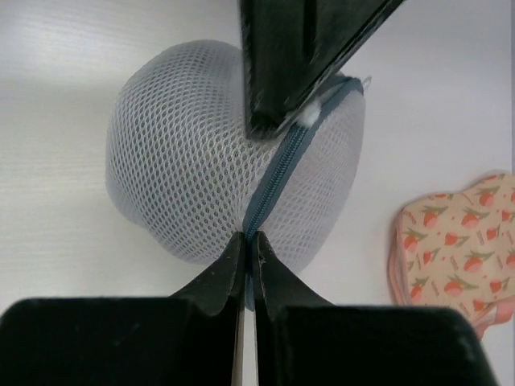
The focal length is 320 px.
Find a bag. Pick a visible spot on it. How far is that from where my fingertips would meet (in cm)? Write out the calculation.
Where the fingertips would meet: at (249, 238), depth ≈ 14.9 cm
Bag: at (187, 177), depth ≈ 14.5 cm
Ahead = object depth - fingertip depth = 14.5 - 14.9 = -0.4 cm
Right of the fingertips ≈ -2.9 cm
Down from the fingertips ≈ -2.9 cm
Total distance = sqrt(ahead^2 + right^2 + down^2) = sqrt((-0.4)^2 + (-2.9)^2 + (-2.9)^2) = 4.1 cm
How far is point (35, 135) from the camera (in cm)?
25.7
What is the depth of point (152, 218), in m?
0.163
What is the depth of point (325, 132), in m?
0.150
